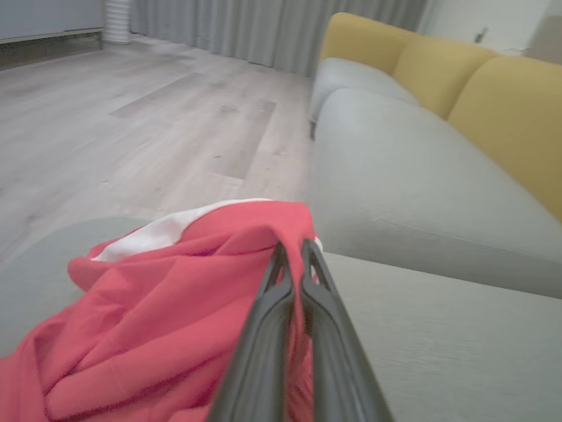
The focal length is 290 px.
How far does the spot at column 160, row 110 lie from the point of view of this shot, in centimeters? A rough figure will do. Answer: 161 cm from the camera.
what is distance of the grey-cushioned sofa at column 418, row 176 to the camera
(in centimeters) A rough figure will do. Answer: Estimated at 62 cm.
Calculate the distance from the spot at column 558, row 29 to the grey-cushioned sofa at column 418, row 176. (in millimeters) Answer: Best guess: 1366 mm.
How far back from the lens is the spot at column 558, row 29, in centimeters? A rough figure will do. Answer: Estimated at 121 cm.
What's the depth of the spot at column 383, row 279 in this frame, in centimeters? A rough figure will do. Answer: The spot at column 383, row 279 sits about 32 cm away.
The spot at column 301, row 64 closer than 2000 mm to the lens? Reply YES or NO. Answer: NO
